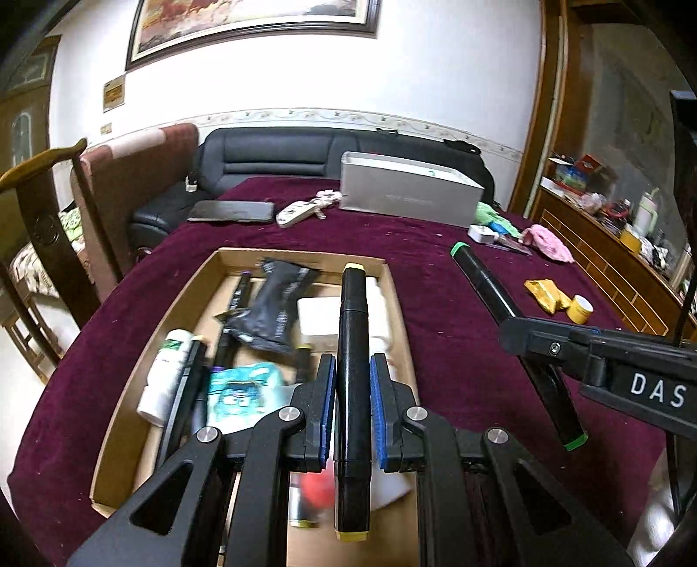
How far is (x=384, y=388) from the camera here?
0.092 metres

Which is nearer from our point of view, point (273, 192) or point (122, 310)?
point (122, 310)

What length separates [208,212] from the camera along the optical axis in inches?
16.23

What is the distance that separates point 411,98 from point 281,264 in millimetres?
1618

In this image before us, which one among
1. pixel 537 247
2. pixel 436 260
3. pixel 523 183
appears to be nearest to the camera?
pixel 436 260

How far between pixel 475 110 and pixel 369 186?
1513 mm

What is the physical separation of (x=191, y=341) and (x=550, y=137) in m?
1.808

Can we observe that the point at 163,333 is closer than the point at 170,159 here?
Yes

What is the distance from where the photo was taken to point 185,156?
1.239 metres

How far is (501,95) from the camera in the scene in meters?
1.186

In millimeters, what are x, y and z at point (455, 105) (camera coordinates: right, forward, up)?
(676, 1288, 1203)

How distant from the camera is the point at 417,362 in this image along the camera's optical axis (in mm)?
238

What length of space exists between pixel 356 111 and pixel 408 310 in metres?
1.546

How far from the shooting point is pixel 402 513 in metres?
0.127

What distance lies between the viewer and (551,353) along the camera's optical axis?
9.0cm

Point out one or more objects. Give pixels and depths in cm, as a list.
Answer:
- cardboard tray (144, 353): 15.7 cm
- white box (318, 314): 23.4 cm
- yellow-capped marker (354, 371): 11.2 cm

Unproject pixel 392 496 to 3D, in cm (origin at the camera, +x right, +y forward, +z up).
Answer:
(2.4, 11.7, -11.3)

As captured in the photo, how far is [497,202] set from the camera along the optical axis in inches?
57.57
